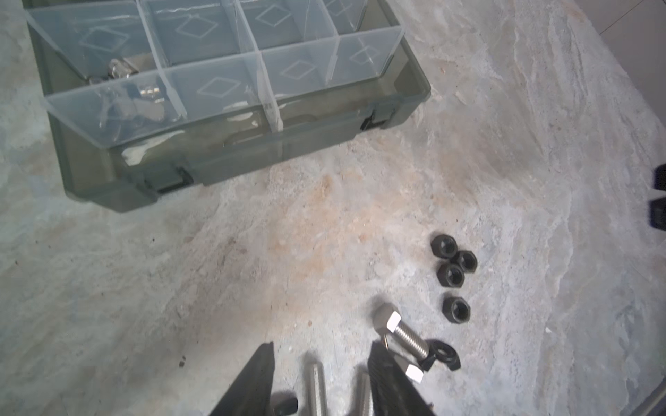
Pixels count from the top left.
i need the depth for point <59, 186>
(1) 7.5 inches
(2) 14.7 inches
1
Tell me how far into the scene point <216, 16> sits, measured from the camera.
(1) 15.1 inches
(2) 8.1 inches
2
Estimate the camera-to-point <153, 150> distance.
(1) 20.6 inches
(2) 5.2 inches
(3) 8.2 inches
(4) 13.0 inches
3
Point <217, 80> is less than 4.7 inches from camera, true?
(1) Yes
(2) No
2
